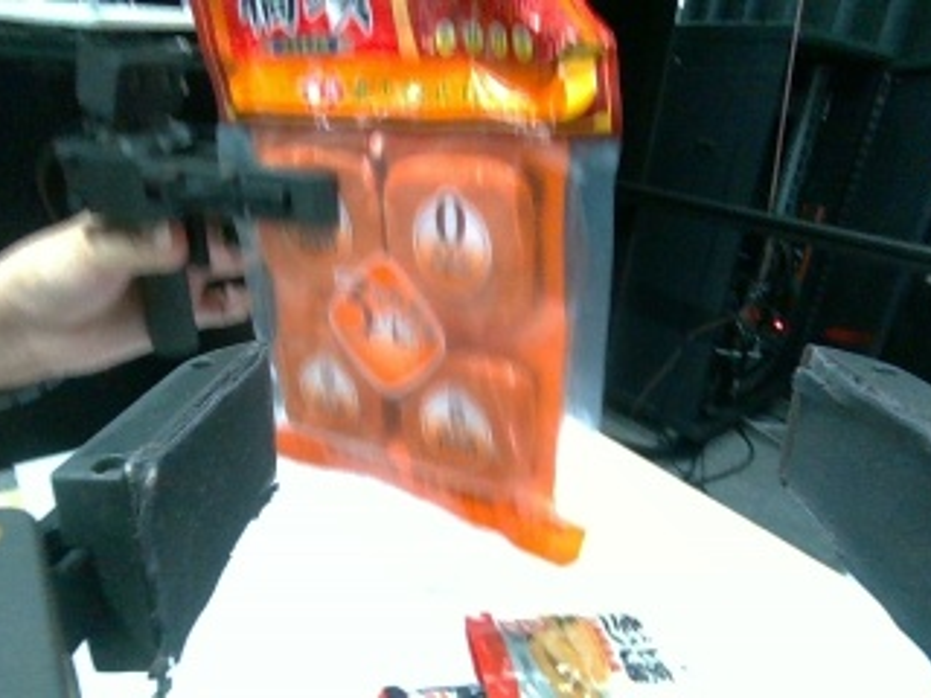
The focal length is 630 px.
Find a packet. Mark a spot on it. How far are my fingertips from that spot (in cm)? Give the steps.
Where the fingertips would meet: pixel (514, 384), depth ≈ 11.2 cm
Packet: pixel (437, 97), depth ≈ 22.9 cm
Forward = object depth - fingertip depth = 22.9 - 11.2 = 11.7 cm
Right of the fingertips ≈ -1.8 cm
Down from the fingertips ≈ -9.8 cm
Distance = √(forward² + right² + down²) = √(11.7² + (-1.8)² + (-9.8)²) = 15.4 cm
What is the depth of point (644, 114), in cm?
142.1
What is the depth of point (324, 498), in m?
0.56
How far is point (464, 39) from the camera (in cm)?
21.8
